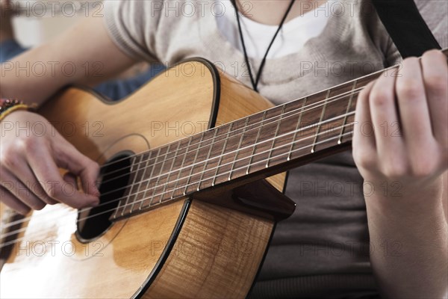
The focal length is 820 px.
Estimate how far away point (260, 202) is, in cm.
70.5
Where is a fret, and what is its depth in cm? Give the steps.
Position in the image: (347, 112)
Endpoints: (338, 143), (355, 80)
Apparent span = √((355 - 338)² + (143 - 80)²) = 65 px
Physical span ≈ 4.7 cm
Depth = focal length × physical span / apparent span = 820 × 4.7 / 65 = 59.3 cm
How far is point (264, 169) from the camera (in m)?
0.63
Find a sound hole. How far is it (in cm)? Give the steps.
Position in the image: (107, 198)
Endpoints: (84, 241), (128, 153)
Apparent span = √((128 - 84)² + (241 - 153)²) = 98 px
Physical span ≈ 9.5 cm
Depth = focal length × physical span / apparent span = 820 × 9.5 / 98 = 79.5 cm
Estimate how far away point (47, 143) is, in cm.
81.7
